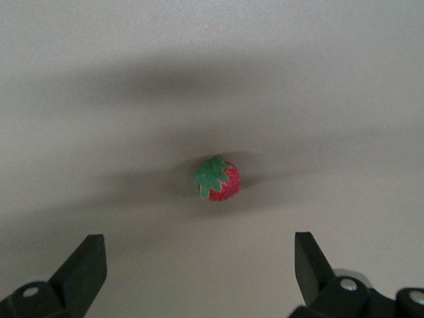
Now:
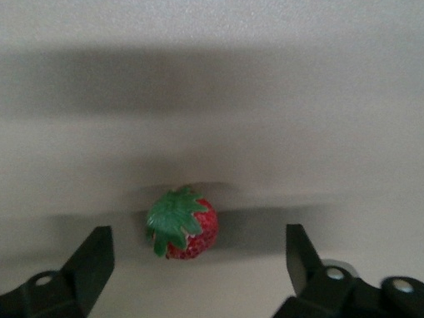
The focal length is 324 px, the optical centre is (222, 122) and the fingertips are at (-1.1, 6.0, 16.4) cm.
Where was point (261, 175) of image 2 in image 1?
[277, 145]
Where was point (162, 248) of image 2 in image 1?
[205, 192]
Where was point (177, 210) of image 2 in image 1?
[213, 169]
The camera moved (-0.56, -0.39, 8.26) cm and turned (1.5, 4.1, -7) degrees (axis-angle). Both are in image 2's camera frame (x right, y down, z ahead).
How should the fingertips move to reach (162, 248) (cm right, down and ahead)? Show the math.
Same point in image 1: (205, 192)
Lens distortion: small
Corrected for the turn = (205, 192) rotated by (-1.5, -4.1, 7) degrees = (172, 197)
Shift in y = 197 - 248 = -51 px
Pixels from centre = 197 - 122 = 75 px
Depth = (focal length * move down - pixels from centre * move ahead) / shift = (324 * (-0.39) - 75 * 8.26) / (-51) = (-126.36 - 619.5) / (-51) = -745.86 / (-51) = 14.6 cm
Right of the camera = (x - centre x) * depth / focal length = (162 - 222) * 14.6 / 324 = -2.7 cm
Down from the camera = (y - centre y) * depth / focal length = (248 - 122) * 14.6 / 324 = 5.7 cm
Offset = (right, down, depth) - fingertips = (-2.7, 5.7, 14.6) - (-1.1, 6.0, 16.4) = (-1.6, -0.3, -1.8) cm
Would closing now pinch that exact spot? yes
